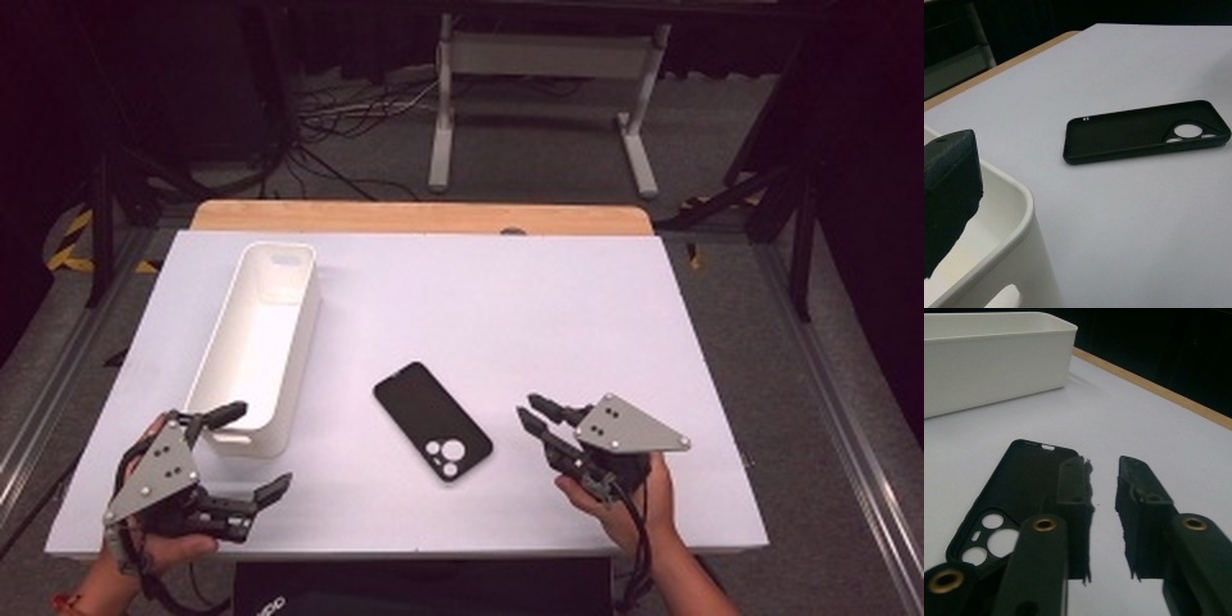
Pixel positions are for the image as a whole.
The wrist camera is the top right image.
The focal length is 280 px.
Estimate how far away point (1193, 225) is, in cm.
21.2
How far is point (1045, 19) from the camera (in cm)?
251.7
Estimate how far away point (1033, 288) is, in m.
0.138
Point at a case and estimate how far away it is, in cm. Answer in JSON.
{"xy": [1147, 131], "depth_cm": 31.1}
